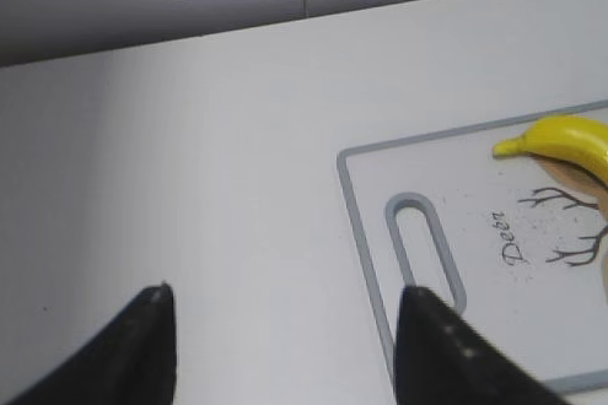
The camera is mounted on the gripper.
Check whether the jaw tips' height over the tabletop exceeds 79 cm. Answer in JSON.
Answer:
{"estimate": false}
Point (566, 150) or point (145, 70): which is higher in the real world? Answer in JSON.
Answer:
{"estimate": "point (566, 150)"}
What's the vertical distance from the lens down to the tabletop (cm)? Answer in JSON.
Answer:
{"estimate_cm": 43.4}
